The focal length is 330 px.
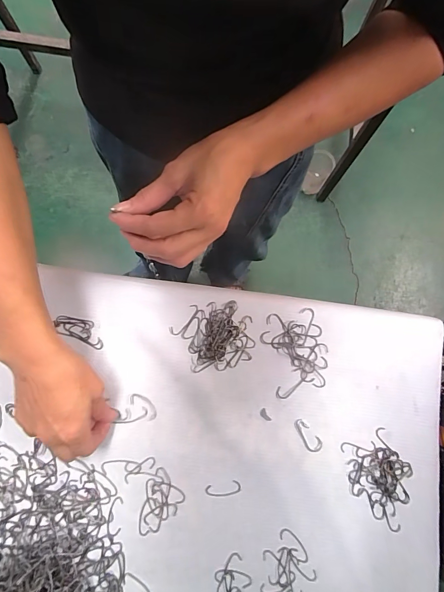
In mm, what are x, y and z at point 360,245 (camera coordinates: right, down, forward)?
(514, -189, 1222)

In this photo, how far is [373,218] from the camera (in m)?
1.245

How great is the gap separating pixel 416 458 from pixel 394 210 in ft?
3.714

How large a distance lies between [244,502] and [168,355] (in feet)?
0.574

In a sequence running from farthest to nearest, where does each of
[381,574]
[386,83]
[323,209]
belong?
[323,209] > [381,574] > [386,83]

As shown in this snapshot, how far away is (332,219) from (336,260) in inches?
6.24

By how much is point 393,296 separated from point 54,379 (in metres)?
1.197

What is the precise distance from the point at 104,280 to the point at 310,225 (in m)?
1.012

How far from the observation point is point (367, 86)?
0.851 feet

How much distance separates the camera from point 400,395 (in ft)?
1.212

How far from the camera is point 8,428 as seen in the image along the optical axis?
354mm

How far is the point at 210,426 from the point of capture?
0.359 metres

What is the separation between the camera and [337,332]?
37.9 centimetres

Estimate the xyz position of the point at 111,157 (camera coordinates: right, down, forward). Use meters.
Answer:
(-0.157, -0.198, 0.470)

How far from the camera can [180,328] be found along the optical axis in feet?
1.238

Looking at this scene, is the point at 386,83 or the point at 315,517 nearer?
the point at 386,83

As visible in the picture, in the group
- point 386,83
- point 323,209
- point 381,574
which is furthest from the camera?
point 323,209

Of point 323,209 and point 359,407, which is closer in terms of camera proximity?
point 359,407

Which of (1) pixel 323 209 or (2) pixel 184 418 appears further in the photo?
(1) pixel 323 209

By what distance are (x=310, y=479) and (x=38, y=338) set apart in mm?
304

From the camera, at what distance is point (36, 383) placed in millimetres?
272

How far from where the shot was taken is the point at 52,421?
0.280 metres

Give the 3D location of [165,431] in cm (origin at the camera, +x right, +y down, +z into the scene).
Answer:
(-6.2, 14.8, 35.9)
